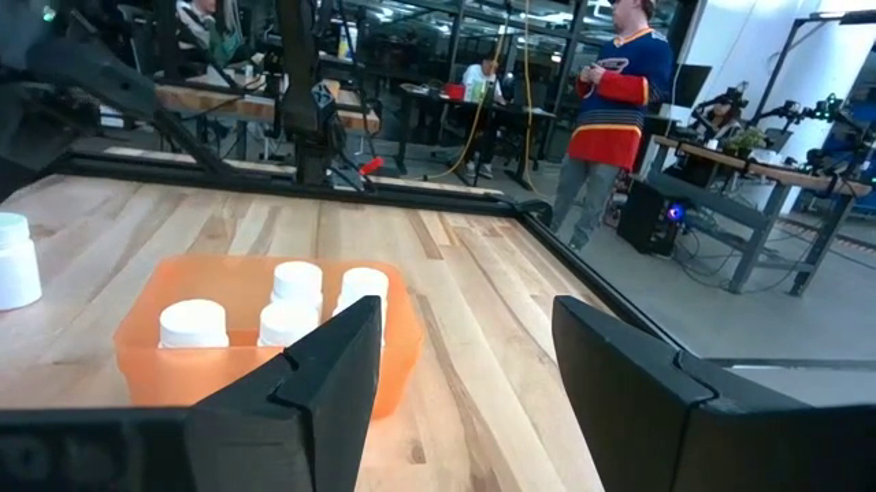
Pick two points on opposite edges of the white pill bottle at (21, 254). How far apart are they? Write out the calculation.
True size: about 7.4 cm
Opposite edges: (21, 216), (21, 306)
Size in the image = 306 - 216 = 90 px
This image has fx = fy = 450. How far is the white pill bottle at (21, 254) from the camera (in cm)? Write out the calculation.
Depth = focal length * true size / size in the image = 450 * 7.4 / 90 = 37.0 cm
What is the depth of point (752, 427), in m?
0.048
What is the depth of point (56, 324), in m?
0.349
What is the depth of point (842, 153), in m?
2.845
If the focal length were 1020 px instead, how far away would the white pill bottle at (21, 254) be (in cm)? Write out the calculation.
Depth = focal length * true size / size in the image = 1020 * 7.4 / 90 = 83.9 cm
